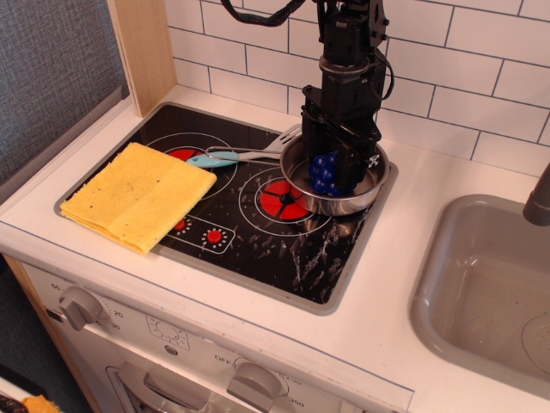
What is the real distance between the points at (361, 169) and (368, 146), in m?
0.04
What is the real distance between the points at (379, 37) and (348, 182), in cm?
12.6
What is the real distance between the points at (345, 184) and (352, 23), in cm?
13.6
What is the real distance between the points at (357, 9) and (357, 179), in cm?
14.4
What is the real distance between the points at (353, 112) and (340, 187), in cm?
6.7
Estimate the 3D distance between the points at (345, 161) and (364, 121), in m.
0.04
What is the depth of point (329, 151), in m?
0.51
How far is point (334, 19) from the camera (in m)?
0.39
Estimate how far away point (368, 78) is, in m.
0.42
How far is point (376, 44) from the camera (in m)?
0.41
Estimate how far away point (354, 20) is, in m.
0.39
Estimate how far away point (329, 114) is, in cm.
44.0
